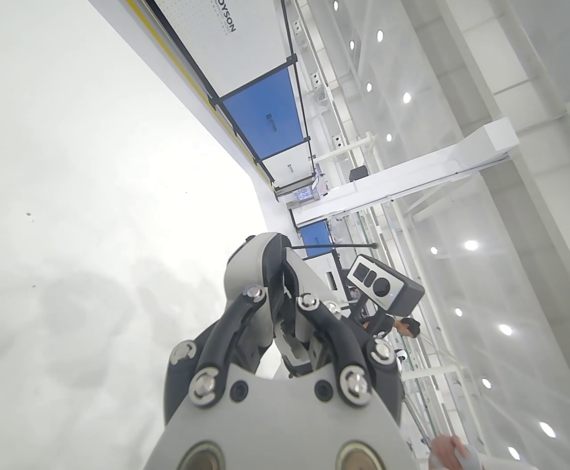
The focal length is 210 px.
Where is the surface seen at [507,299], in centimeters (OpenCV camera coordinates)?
(269.0, 64.9, 229.2)

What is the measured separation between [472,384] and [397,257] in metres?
2.464

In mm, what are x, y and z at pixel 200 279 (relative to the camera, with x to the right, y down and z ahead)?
(-115, 53, 311)

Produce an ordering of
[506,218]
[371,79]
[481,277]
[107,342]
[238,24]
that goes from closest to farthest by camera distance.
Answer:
[107,342] → [238,24] → [506,218] → [481,277] → [371,79]

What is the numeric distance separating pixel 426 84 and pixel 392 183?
1332mm

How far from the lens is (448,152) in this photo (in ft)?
6.849

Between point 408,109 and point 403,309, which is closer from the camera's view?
point 403,309

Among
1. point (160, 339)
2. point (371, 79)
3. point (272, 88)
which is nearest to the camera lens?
point (160, 339)

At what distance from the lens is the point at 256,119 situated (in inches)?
73.98

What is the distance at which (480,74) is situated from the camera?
175.8 centimetres

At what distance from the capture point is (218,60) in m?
1.352

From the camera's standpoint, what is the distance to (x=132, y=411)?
16.0 cm

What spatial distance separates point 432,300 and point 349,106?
4041 mm

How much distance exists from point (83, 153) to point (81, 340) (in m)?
0.163

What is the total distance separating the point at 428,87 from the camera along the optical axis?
239.2 cm

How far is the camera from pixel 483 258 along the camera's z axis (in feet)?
8.129

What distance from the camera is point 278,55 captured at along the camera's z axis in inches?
55.11

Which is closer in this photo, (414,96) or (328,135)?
(414,96)

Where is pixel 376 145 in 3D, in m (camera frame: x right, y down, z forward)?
(1.827, -1.838, 3.873)

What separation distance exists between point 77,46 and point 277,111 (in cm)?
191.4

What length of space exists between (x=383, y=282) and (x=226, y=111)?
6.563 ft

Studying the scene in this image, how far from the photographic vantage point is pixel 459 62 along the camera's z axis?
1958 mm

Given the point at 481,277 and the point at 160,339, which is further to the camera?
the point at 481,277
